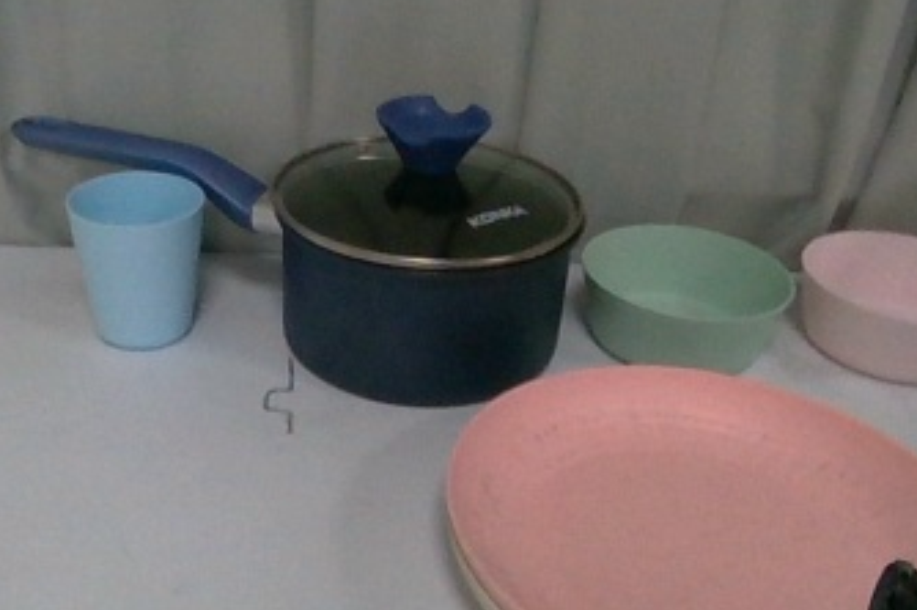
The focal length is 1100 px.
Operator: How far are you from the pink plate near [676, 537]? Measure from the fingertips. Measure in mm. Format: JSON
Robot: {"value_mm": 414}
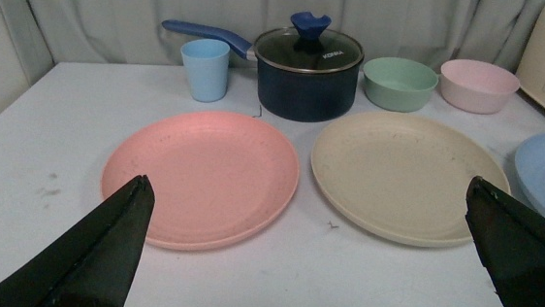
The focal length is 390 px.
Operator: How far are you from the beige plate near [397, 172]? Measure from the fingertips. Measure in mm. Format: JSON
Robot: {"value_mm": 411}
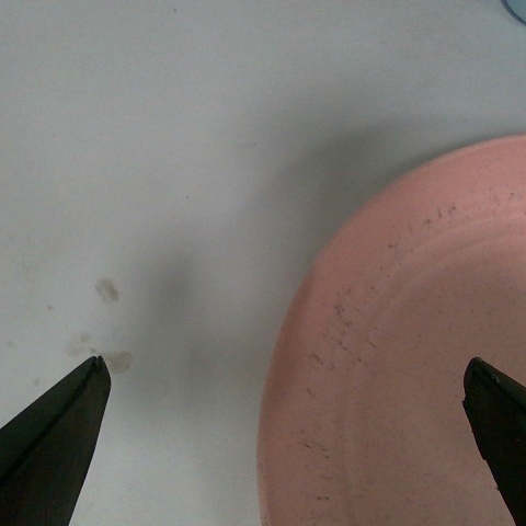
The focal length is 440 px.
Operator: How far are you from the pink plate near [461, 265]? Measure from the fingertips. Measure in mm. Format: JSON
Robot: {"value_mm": 105}
